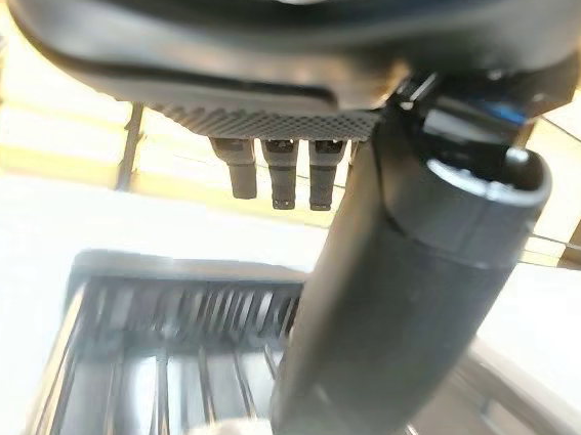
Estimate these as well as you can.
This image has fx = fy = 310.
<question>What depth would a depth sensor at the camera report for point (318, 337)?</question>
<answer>6.6 cm</answer>
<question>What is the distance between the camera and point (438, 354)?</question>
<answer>5.9 cm</answer>
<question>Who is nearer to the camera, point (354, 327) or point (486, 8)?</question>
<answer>Point (486, 8)</answer>
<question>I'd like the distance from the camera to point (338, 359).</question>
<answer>6.4 cm</answer>
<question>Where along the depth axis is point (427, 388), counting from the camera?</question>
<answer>6.3 cm</answer>
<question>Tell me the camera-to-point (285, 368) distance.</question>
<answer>7.9 cm</answer>
